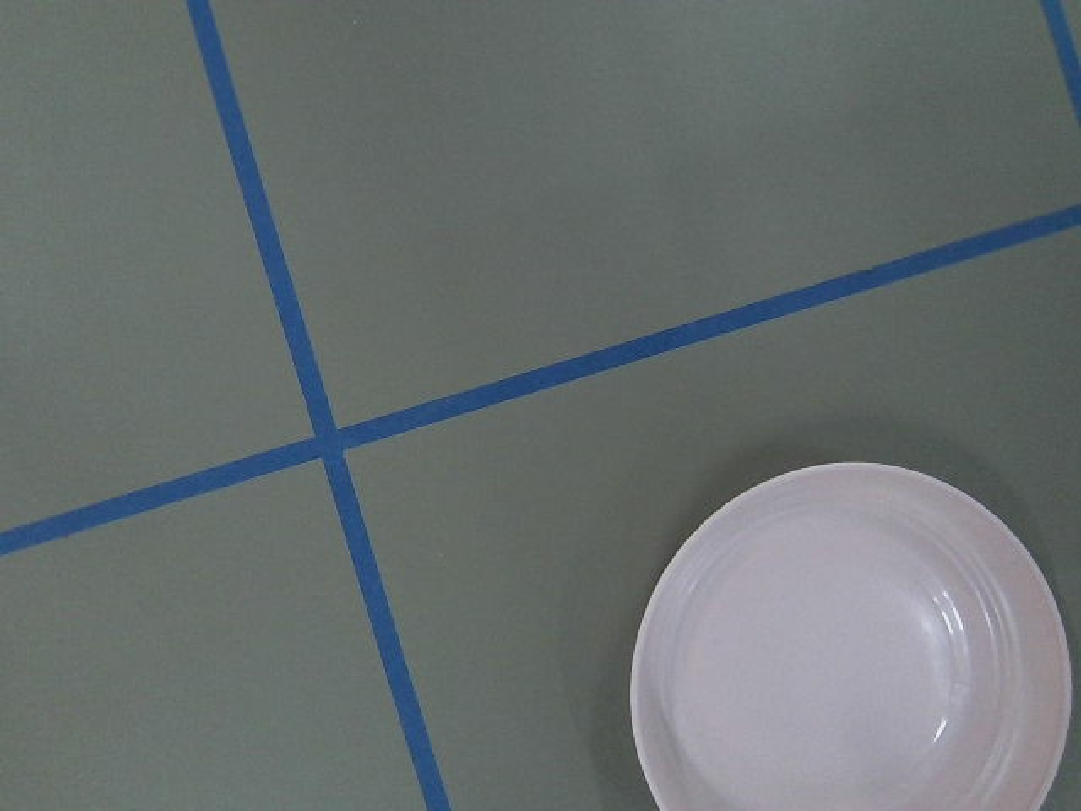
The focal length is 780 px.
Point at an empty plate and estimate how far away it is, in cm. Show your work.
Location: (853, 653)
Endpoints: (637, 636), (1064, 636)
Apparent span = 1064 - 637 = 427 px
True span ≈ 19.7 cm
Distance = focal length * true span / apparent span = 780 * 19.7 / 427 = 36.0 cm
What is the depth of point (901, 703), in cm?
36.7
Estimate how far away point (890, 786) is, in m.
0.36
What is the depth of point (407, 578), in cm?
36.2
